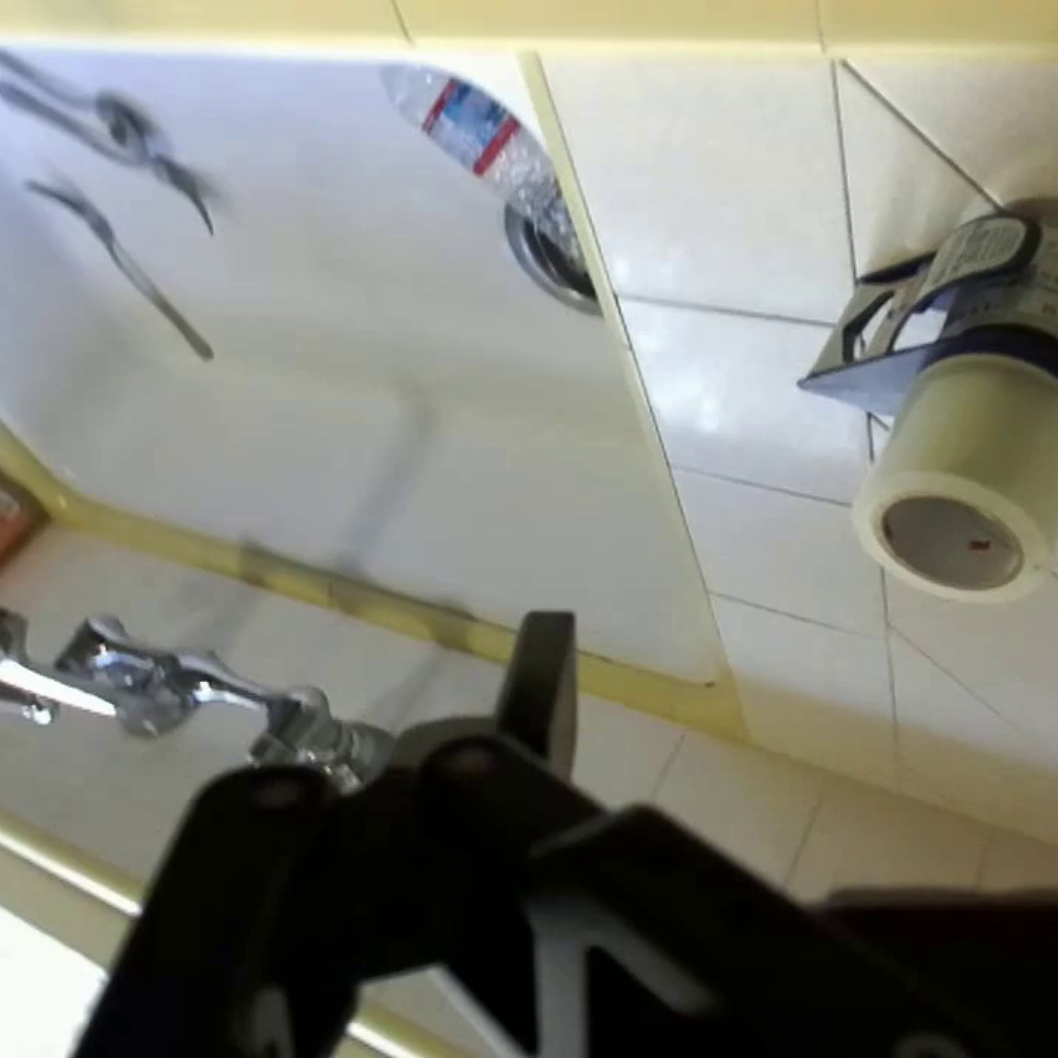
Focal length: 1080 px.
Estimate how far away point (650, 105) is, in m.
0.37
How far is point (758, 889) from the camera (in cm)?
8.9
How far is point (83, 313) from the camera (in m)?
1.04
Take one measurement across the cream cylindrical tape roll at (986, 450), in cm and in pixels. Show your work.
Real size ~ 11.9 cm
Opposite edges: (893, 573), (1013, 203)
Size in pixels = sqrt((1013 - 893)**2 + (573 - 203)**2) = 389 px
